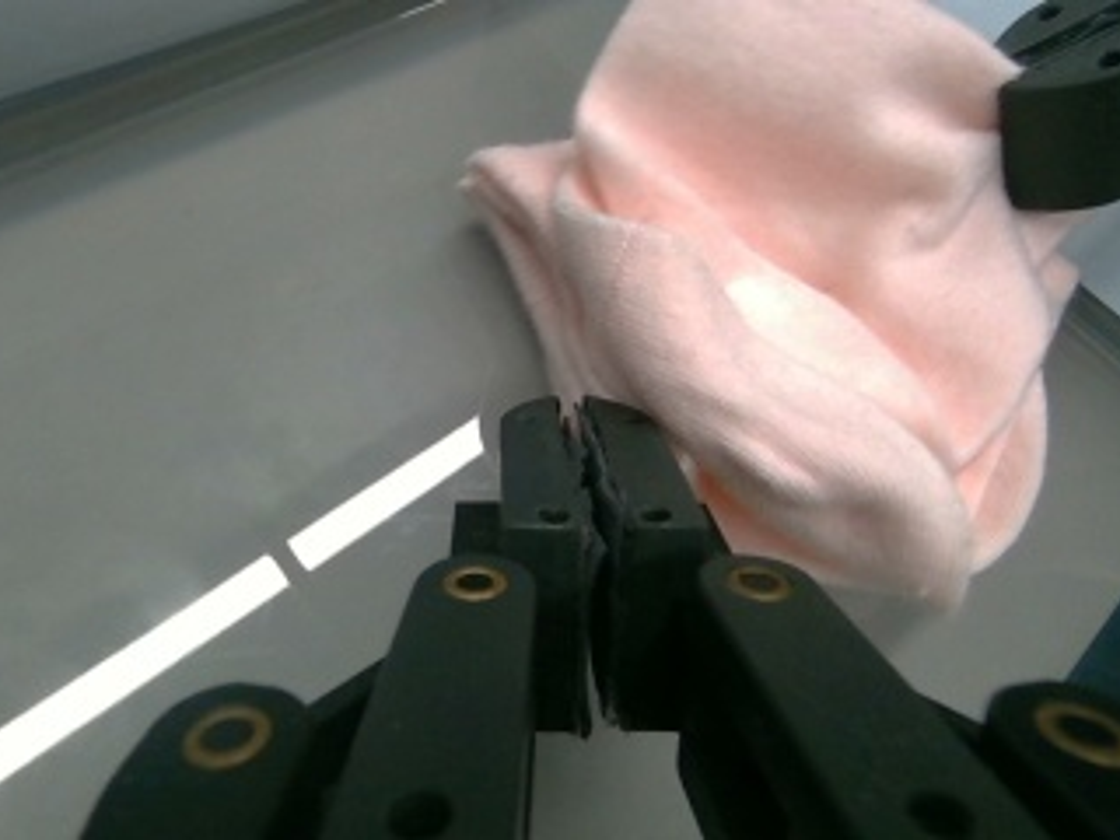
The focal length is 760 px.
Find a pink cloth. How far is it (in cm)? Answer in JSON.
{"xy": [789, 278], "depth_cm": 10.2}
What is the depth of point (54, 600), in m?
0.098
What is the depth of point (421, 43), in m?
0.158
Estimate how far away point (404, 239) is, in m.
0.134
